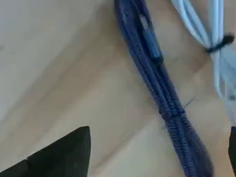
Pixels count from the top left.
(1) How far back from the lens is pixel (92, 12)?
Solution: ~14.0 cm
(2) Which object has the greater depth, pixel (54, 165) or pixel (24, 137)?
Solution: pixel (24, 137)
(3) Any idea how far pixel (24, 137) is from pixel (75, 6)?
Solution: ~7.6 cm
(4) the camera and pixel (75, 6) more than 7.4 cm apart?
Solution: yes
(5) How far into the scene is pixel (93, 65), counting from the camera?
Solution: ~14.6 cm
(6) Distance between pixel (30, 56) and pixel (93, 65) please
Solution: ~3.2 cm
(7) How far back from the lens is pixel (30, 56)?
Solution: ~13.8 cm
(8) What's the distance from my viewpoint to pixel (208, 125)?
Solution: ~16.9 cm
